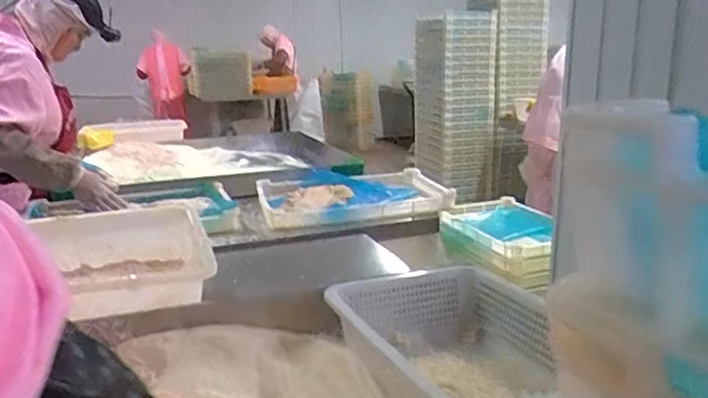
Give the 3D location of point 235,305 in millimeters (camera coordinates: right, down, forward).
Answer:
(-185, 167, 907)

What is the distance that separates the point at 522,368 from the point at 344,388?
0.769 ft

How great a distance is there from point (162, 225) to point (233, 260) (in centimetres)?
18.3

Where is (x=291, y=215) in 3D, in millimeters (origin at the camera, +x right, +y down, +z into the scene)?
(-187, 50, 1731)

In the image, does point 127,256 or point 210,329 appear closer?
point 210,329

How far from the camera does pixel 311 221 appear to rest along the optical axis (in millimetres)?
1698

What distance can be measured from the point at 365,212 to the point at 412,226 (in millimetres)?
153

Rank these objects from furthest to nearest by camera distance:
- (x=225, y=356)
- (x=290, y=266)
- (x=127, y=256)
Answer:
(x=290, y=266) > (x=127, y=256) > (x=225, y=356)

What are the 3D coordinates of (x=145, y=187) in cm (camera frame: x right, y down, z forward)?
(-65.7, -3.5, 183.3)

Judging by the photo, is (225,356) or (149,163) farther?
(149,163)

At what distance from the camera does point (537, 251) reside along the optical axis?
2100mm

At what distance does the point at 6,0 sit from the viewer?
1.898m

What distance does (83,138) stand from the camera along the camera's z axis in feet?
8.503

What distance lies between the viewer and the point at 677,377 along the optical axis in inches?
5.86

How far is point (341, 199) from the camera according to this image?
192.4 centimetres

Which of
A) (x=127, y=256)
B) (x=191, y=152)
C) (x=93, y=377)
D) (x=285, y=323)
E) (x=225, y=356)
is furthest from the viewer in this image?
(x=191, y=152)

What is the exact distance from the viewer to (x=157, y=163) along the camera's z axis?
2490 mm

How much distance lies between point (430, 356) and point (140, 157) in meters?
1.982

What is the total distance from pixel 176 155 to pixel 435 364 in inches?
82.54

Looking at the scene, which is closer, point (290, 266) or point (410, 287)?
point (410, 287)

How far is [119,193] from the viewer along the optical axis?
5.913 ft

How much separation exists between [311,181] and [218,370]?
1.300 m

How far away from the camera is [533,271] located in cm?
211.1
